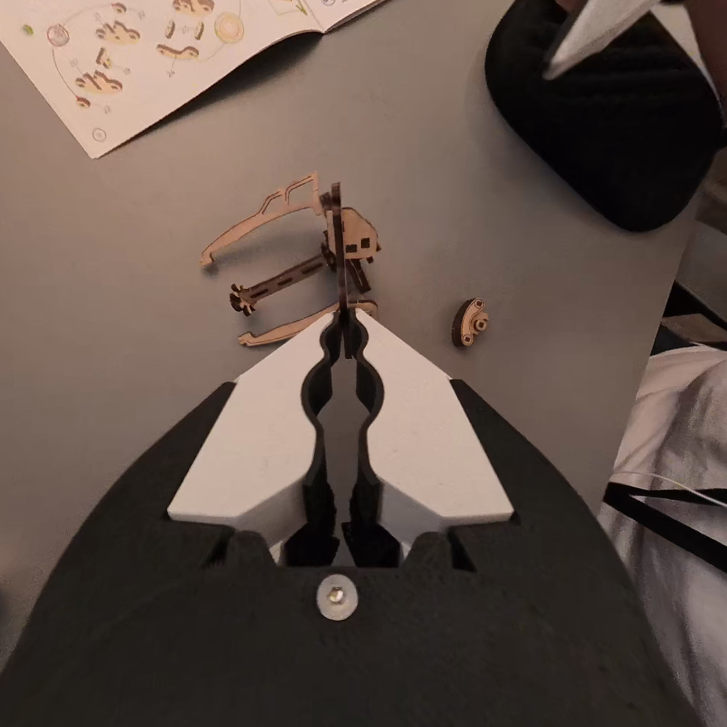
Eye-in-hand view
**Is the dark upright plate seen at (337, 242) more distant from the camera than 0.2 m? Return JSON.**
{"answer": false}

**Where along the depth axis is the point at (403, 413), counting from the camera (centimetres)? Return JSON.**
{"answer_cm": 9}

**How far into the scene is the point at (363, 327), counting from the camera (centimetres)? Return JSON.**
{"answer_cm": 12}

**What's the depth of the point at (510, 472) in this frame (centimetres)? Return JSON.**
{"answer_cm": 7}

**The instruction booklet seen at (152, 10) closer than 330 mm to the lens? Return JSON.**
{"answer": true}

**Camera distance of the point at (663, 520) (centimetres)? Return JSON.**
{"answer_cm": 24}

